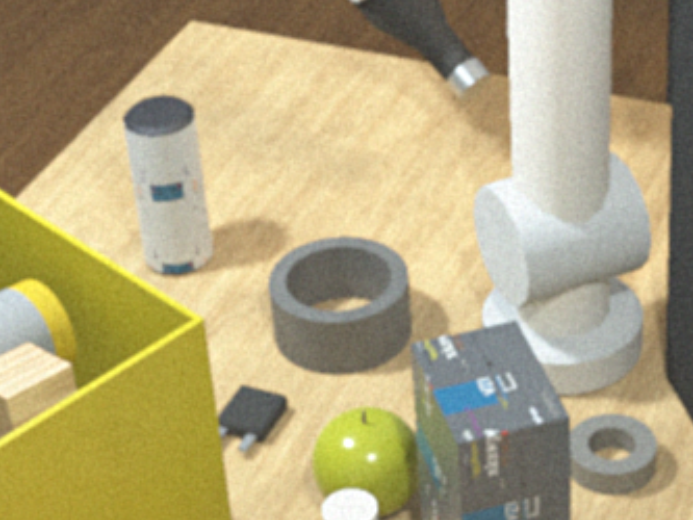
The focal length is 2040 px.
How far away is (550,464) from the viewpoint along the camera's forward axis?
116.3 centimetres

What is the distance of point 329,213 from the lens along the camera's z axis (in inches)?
63.32

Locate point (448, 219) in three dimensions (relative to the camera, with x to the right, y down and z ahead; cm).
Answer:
(8.0, -3.2, 159.0)

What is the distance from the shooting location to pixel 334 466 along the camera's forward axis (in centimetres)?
129.6

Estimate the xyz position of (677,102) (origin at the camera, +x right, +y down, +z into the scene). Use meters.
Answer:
(0.208, -0.099, 1.274)

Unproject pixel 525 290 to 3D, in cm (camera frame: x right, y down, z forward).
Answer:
(12.0, 2.0, 135.9)

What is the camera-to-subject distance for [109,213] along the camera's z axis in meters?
1.630

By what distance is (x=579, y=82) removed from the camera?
128.5 cm

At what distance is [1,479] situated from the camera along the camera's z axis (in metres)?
1.090

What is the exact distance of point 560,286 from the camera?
53.81 inches

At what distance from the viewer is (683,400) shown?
1390 millimetres

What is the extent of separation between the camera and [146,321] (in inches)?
47.18
